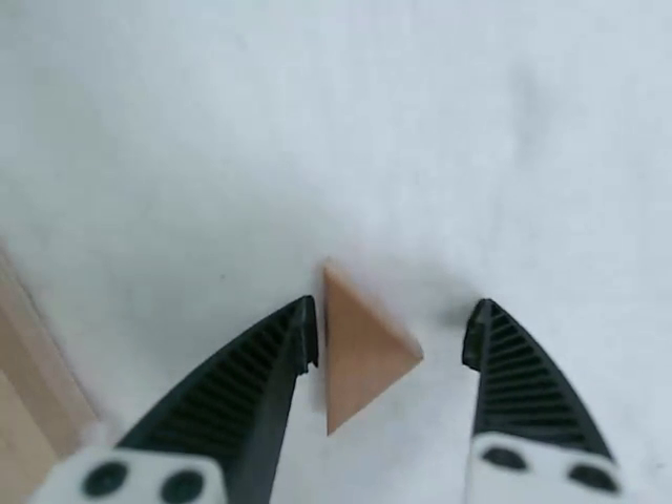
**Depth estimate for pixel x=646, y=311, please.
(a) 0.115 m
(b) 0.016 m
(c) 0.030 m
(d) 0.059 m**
(a)

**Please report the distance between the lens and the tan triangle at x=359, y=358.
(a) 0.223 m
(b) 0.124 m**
(b)

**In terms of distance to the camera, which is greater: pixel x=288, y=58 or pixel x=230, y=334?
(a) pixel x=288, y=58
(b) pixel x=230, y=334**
(b)

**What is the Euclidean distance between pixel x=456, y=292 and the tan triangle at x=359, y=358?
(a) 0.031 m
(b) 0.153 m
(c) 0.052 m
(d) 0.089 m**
(a)

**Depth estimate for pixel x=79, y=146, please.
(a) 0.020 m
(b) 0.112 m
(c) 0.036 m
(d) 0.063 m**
(b)

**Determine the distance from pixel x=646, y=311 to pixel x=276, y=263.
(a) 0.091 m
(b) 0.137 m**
(a)

